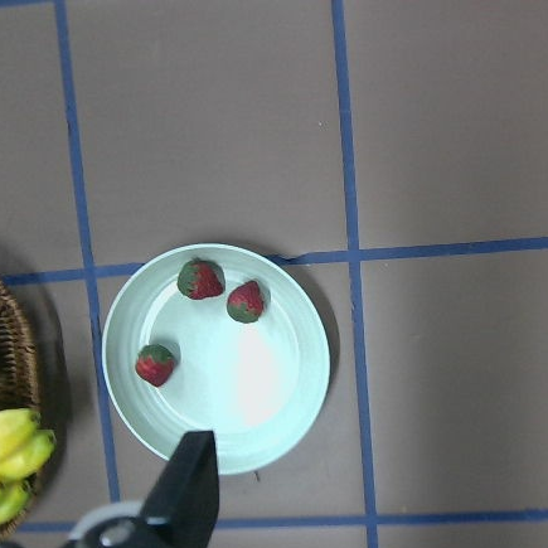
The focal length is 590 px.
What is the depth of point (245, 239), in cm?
51.4
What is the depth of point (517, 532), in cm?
52.5
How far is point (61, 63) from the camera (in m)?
0.508
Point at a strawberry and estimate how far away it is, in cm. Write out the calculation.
Location: (245, 301)
Edges: (237, 287), (254, 321)
Size in the image = sqrt((254 - 237)^2 + (321 - 287)^2) = 38 px
Real size: about 3.2 cm
Depth = focal length * real size / size in the image = 590 * 3.2 / 38 = 49.7 cm
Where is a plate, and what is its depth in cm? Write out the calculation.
Location: (247, 383)
Edges: (105, 326), (327, 387)
Size in the image = sqrt((327 - 105)^2 + (387 - 326)^2) = 230 px
Real size: about 19.9 cm
Depth = focal length * real size / size in the image = 590 * 19.9 / 230 = 51.0 cm
